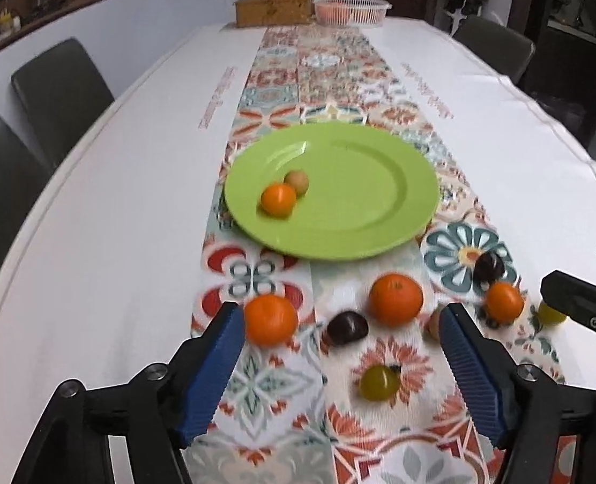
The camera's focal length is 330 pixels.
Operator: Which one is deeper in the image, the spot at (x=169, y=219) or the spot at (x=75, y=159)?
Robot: the spot at (x=75, y=159)
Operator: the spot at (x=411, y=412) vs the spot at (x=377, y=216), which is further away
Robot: the spot at (x=377, y=216)
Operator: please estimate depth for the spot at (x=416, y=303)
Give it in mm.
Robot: 222 millimetres
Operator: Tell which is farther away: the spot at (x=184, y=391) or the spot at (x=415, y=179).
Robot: the spot at (x=415, y=179)
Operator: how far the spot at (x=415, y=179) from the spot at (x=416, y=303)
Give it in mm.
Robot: 155 millimetres
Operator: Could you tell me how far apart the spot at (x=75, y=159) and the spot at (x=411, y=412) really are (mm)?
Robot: 559 millimetres
